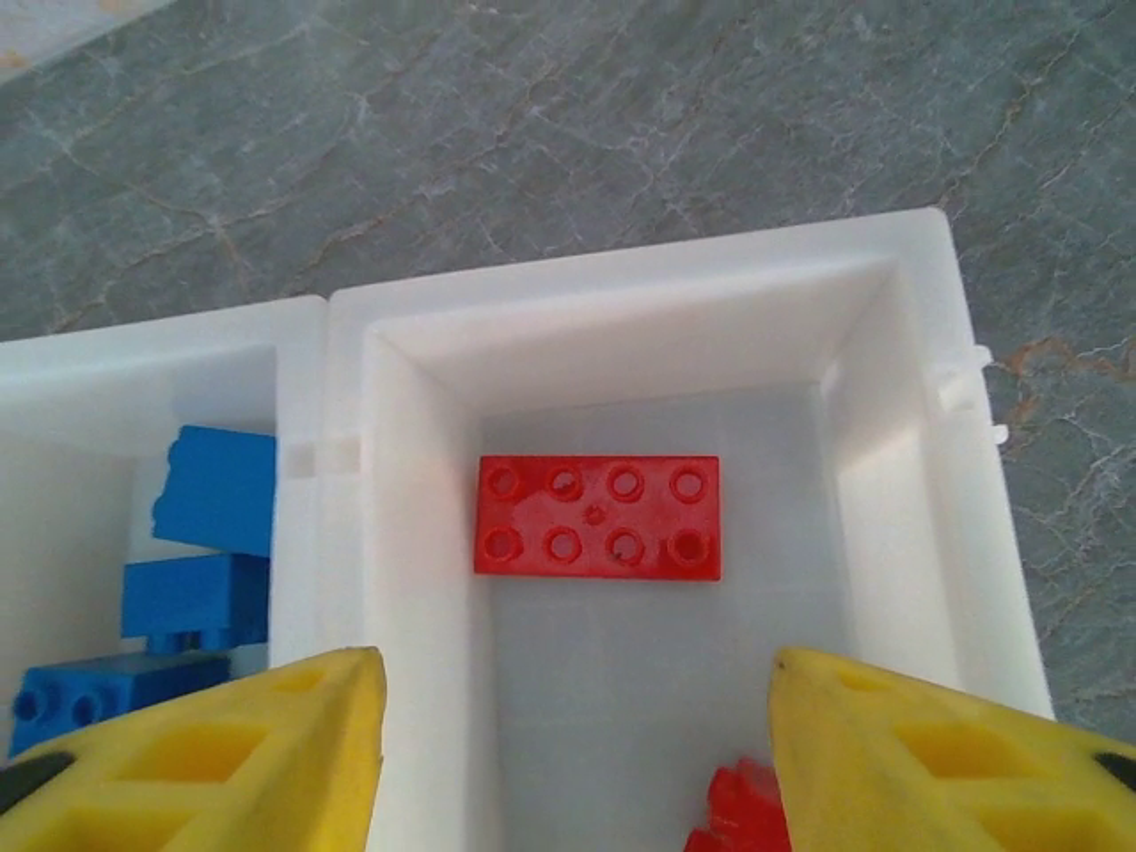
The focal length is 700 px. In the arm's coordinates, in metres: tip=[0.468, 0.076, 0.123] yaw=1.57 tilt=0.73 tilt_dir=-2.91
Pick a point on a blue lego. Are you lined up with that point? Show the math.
Blue lego: pixel (215, 504)
Going straight down, the gripper lands at: (651, 638)
Error right in the image ≈ -0.112 m
Error up in the image ≈ 0.034 m
Image right, in the arm's axes = (cos(yaw), sin(yaw)) = (cos(1.57), sin(1.57)) = (0.001, 1.000)
Image up, in the arm's axes = (-sin(yaw), cos(yaw)) = (-1.000, 0.001)
Move = error right · image right + error up · image up = -0.112 · (0.001, 1.000) + 0.034 · (-1.000, 0.001) = (-0.034, -0.112) m
Goal = tip + move = (0.468, 0.076) + (-0.034, -0.112) = (0.434, -0.036) m
Distance to move = √((-0.034)² + (-0.112)²) = 0.117 m
Lined up (within 0.02 m)? 0.117 ≥ 0.02, so no
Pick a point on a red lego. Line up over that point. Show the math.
Red lego: pixel (558, 515)
Going straight down, the gripper lands at: (651, 638)
Error right in the image ≈ -0.021 m
Error up in the image ≈ 0.032 m
Image right, in the arm's axes = (cos(yaw), sin(yaw)) = (cos(1.57), sin(1.57)) = (0.001, 1.000)
Image up, in the arm's axes = (-sin(yaw), cos(yaw)) = (-1.000, 0.001)
Move = error right · image right + error up · image up = -0.021 · (0.001, 1.000) + 0.032 · (-1.000, 0.001) = (-0.032, -0.021) m
Goal = tip + move = (0.468, 0.076) + (-0.032, -0.021) = (0.436, 0.055) m
Distance to move = √((-0.032)² + (-0.021)²) = 0.038 m
Lined up before moving (within 0.02 m)? 0.038 ≥ 0.02, so no
